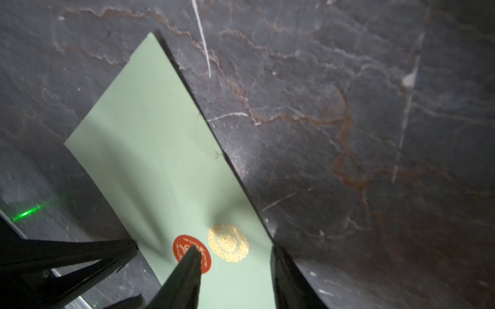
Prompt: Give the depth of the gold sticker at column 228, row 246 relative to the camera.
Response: Somewhere near 10.5 centimetres.

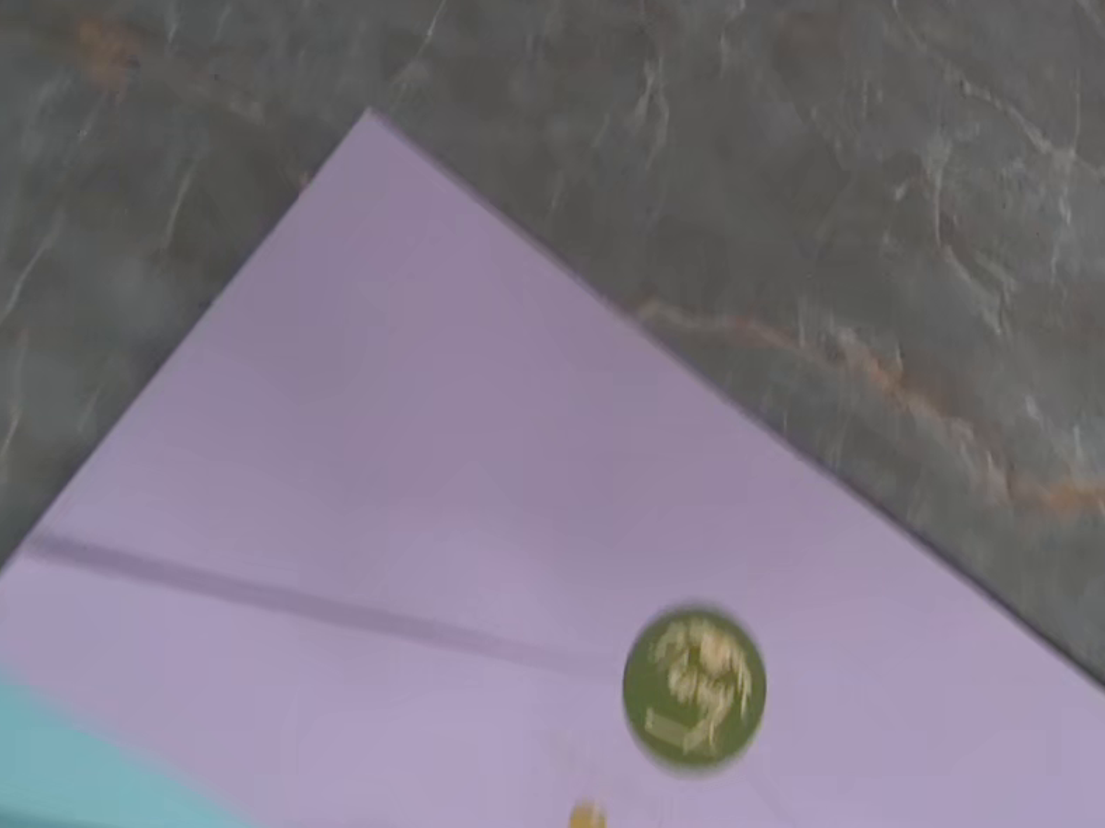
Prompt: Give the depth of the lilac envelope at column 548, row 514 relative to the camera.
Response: Somewhere near 18.4 centimetres.

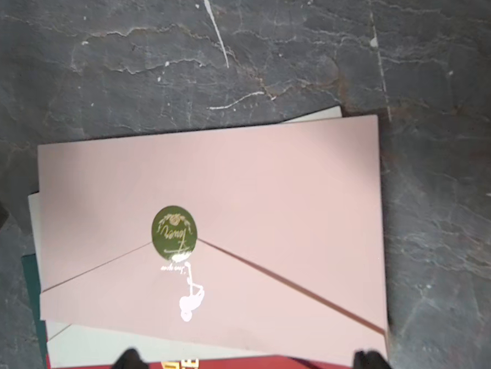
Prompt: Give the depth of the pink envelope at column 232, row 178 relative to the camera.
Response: Somewhere near 20.0 centimetres.

